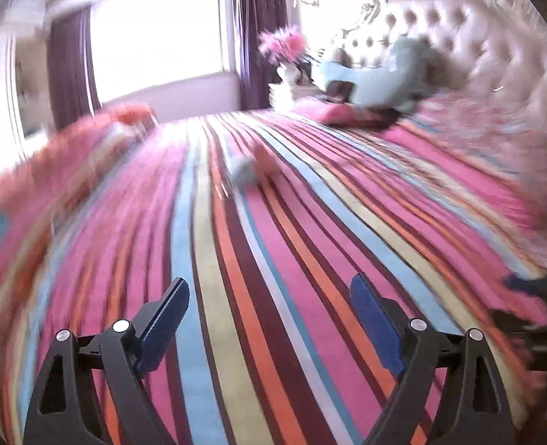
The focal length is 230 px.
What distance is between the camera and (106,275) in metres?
0.268

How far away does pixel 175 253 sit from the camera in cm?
31.2

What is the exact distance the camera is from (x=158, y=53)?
1.802m

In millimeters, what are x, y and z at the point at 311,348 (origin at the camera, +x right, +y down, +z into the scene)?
(37, 121, 195)

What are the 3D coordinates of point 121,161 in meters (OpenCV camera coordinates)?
(-0.553, -0.223, 0.679)

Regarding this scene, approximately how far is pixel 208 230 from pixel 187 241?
3.8cm

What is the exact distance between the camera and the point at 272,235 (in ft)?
1.109

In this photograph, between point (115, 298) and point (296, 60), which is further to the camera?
point (296, 60)

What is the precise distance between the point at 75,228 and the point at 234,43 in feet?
8.703

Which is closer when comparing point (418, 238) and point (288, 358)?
point (288, 358)

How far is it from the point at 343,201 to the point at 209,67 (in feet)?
8.420

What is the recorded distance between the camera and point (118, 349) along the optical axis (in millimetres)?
53

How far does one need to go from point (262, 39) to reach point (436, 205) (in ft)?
6.644

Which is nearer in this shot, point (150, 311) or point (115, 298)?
point (150, 311)

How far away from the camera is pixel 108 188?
0.518 metres

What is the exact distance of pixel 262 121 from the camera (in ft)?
3.352

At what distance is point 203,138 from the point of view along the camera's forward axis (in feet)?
2.745
